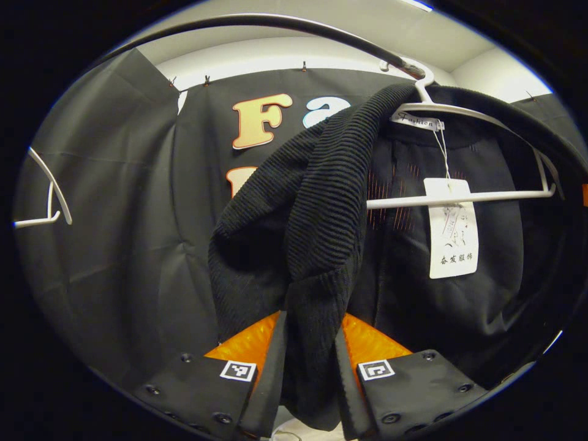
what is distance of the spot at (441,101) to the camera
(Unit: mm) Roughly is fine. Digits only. 121
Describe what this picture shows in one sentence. A two-fingered gripper with orange parts is at a black ribbed garment on a white hanger, with dark fabric and colourful letters behind it.
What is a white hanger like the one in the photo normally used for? Hanging up clothes
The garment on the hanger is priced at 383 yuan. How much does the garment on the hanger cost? The garment costs 383 yuan.
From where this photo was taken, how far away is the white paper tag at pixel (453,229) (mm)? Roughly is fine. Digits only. 129
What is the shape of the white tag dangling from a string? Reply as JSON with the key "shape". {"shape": "rectangle"}
